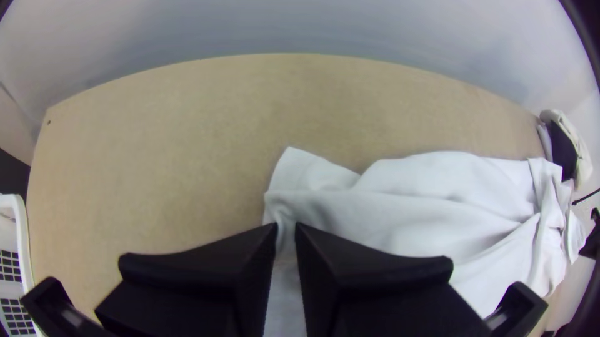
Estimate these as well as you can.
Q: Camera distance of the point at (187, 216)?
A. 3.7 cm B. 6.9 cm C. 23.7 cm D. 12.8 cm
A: D
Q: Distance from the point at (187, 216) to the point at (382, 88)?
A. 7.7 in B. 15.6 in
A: A
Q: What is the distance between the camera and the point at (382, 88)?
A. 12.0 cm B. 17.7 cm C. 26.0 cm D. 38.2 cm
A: B
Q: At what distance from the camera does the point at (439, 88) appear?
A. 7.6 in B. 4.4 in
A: A
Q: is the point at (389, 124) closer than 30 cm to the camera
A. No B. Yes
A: B
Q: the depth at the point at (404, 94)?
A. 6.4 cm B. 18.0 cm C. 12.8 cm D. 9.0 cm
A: B
